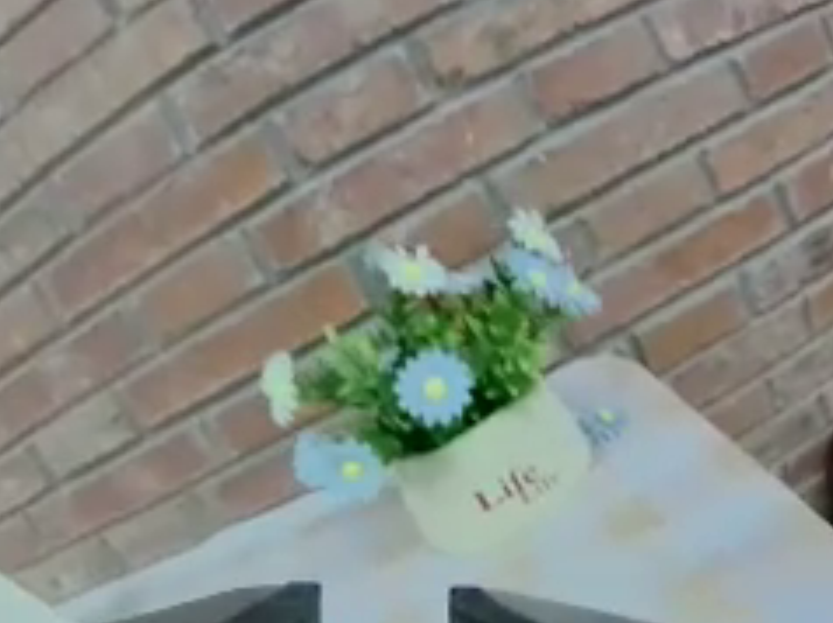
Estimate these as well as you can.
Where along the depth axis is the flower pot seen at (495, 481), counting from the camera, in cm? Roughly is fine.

Roughly 29 cm from the viewpoint.

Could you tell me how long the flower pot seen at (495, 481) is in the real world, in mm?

It measures roughly 116 mm.

